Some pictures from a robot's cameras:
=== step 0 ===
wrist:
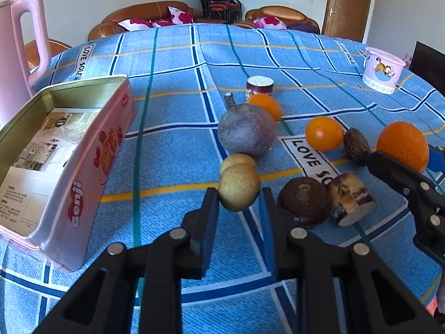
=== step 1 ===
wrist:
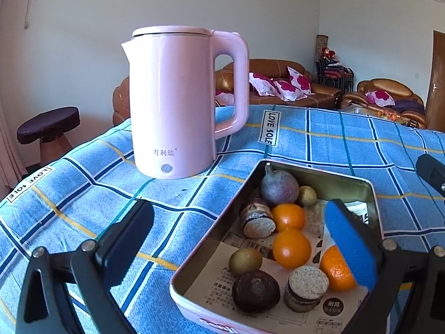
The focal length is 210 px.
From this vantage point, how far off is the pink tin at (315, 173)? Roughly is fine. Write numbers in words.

twenty-five centimetres

